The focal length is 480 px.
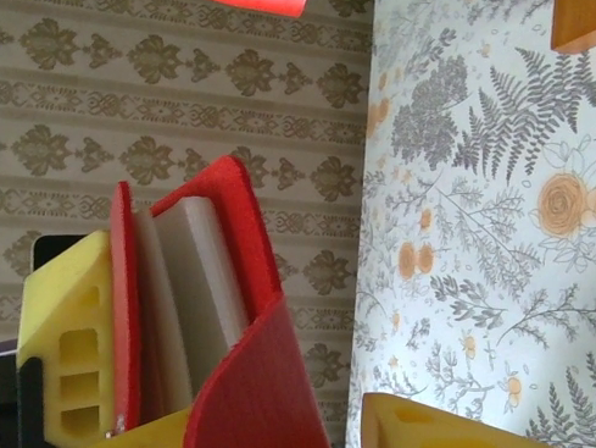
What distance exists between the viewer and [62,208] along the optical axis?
25.09 inches

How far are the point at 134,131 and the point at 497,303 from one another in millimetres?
519

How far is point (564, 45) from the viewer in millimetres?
287

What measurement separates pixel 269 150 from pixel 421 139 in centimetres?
27.0

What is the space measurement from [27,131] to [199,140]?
0.224m

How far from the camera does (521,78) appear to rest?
34.8 cm

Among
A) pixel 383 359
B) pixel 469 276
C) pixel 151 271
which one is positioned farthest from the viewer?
pixel 383 359

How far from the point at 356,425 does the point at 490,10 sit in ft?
1.621

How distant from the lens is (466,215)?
1.322 feet

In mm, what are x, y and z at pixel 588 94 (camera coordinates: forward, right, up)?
(287, 176, 78)

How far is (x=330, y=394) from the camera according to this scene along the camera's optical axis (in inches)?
28.35

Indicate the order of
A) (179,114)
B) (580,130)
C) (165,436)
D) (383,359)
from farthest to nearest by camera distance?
(179,114), (383,359), (580,130), (165,436)

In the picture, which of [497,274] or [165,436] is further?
[497,274]

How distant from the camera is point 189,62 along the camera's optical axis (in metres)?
0.678

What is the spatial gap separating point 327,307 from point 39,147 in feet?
1.506

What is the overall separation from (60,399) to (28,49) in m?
0.641

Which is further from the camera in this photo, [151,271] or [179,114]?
[179,114]

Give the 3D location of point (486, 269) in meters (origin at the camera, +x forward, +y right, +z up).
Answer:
(0.371, 0.148, -0.035)

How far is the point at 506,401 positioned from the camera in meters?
0.336

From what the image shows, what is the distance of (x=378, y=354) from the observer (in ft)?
1.827

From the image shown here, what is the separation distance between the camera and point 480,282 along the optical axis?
37.7 cm

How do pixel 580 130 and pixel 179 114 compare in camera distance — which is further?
pixel 179 114

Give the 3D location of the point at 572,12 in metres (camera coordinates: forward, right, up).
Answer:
(0.281, 0.162, 0.125)
